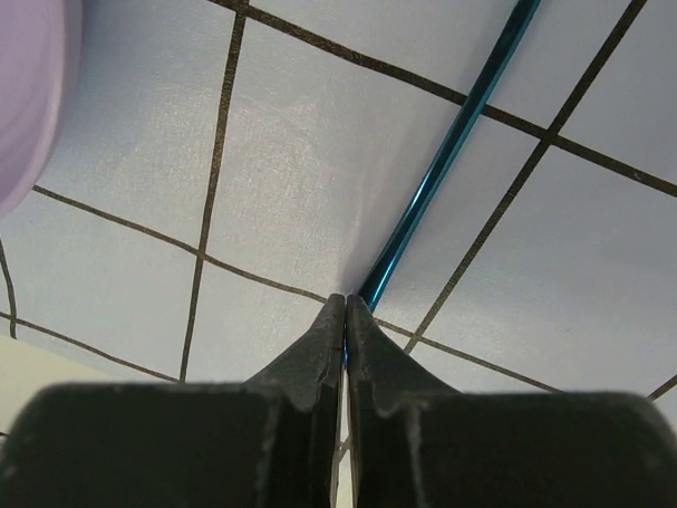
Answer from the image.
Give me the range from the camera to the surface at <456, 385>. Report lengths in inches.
6.6 inches
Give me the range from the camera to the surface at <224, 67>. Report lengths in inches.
4.5 inches
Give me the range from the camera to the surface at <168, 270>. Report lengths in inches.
6.5 inches
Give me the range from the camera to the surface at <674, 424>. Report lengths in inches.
6.1 inches
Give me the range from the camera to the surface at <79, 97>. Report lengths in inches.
5.1 inches
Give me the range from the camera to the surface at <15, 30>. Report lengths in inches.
4.6 inches
